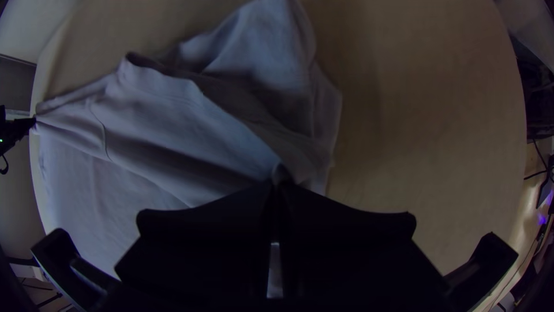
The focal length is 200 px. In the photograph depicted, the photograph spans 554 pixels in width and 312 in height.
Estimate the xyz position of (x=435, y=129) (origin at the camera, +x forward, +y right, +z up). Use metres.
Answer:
(0.114, 0.120, 0.002)

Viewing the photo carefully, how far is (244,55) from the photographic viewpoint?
0.359ft

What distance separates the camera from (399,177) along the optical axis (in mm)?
118

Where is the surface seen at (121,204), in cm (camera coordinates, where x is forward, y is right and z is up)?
(14.0, -15.0, -7.0)

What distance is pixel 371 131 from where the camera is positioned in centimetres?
12.2

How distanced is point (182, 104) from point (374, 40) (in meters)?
0.140

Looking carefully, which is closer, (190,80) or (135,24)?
(190,80)

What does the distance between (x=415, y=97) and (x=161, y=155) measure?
186mm

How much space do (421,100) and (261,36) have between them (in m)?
0.120

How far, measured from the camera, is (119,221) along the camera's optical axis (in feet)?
0.462

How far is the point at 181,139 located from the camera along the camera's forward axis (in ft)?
0.390

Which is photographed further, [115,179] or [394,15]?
[115,179]

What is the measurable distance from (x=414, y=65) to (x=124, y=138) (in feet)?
0.764

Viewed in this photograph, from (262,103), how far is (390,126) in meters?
0.088

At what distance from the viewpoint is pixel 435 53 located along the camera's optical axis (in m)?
0.114

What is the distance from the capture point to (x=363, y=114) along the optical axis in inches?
4.83

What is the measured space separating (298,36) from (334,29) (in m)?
0.045

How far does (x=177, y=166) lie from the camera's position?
12.0 cm

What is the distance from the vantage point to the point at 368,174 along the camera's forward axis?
12.2 centimetres

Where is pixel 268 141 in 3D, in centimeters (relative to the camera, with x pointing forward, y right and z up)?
(10.3, -0.4, -0.5)

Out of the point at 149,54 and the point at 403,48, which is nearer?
the point at 403,48
